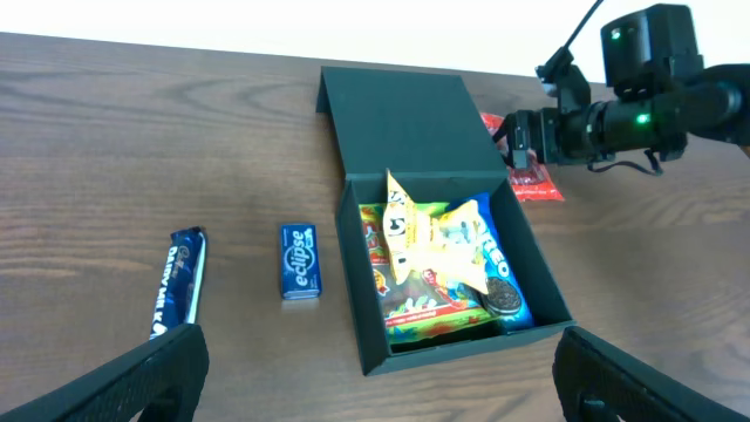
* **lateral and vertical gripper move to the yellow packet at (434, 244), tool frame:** Right: 6 cm; down: 14 cm.
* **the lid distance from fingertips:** 38 cm.
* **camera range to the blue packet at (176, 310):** 34 cm.
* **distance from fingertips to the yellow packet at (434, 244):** 31 cm.
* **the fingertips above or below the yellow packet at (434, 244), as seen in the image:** Below.
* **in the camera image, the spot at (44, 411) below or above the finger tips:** Below.
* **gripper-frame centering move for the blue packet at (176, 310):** Left: 18 cm; down: 15 cm.
